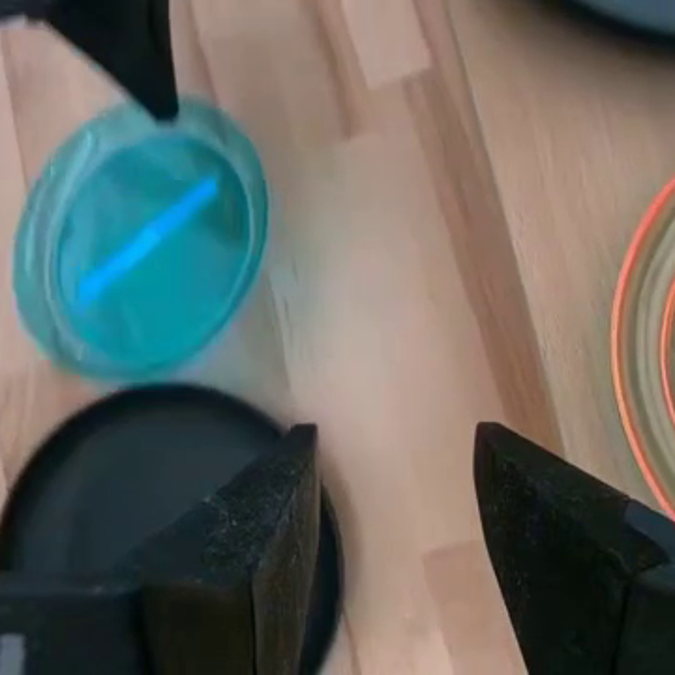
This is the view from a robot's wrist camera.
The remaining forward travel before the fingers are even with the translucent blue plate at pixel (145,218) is 28.1cm.
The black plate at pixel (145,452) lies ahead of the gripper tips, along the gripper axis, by 20.7cm.
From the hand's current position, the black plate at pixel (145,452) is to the left.
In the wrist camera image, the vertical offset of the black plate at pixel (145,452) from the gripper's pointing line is 12.5cm down.
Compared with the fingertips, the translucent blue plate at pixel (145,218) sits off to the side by 13.4cm left.
